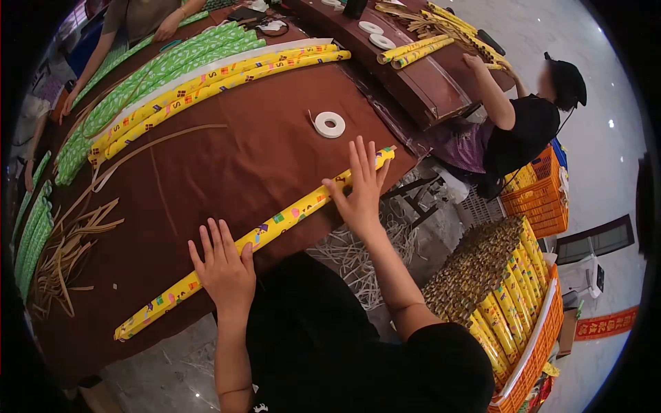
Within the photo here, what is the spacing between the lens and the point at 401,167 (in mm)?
462

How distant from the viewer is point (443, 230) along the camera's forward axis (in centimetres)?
136.7

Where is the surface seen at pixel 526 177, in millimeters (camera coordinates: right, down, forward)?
(1447, -220, 1041)

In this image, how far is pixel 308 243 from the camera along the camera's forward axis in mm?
378

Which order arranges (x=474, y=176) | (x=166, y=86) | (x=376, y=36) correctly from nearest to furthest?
(x=166, y=86) < (x=376, y=36) < (x=474, y=176)

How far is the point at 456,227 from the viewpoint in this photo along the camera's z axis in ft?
4.680

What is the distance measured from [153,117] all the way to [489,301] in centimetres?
97.3

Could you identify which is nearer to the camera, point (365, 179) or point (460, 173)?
point (365, 179)

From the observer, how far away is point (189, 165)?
1.105 ft

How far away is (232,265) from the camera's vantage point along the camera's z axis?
27.5cm

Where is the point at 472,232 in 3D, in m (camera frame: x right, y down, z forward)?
(0.700, 0.124, 0.863)

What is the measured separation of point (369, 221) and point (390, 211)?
3.316 ft

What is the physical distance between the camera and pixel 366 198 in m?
0.336

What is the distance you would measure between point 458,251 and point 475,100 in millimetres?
647

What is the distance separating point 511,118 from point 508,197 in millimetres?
930

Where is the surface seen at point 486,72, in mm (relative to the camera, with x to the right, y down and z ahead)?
(513, -444, 443)

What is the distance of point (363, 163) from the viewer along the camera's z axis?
0.336m

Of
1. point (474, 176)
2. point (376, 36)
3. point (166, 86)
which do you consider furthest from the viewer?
point (474, 176)

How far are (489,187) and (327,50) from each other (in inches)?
34.54

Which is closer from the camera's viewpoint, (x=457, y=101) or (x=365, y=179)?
(x=365, y=179)

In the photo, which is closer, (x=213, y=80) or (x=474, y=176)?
(x=213, y=80)

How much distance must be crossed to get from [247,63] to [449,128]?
2.802 ft

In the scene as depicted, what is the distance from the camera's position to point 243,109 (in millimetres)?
400
